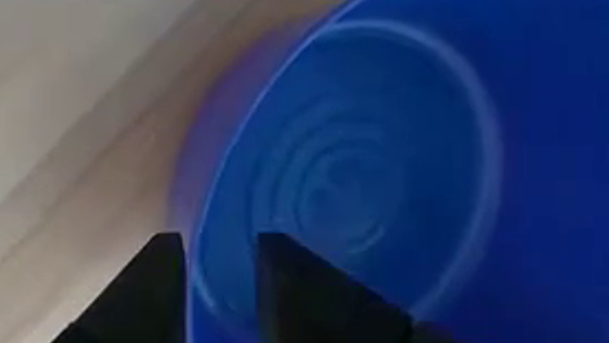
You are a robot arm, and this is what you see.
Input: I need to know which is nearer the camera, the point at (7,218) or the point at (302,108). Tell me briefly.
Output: Looks like the point at (7,218).
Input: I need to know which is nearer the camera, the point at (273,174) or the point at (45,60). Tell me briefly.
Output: Looks like the point at (45,60).
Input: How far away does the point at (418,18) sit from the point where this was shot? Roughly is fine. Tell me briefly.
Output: It's 7 inches away.
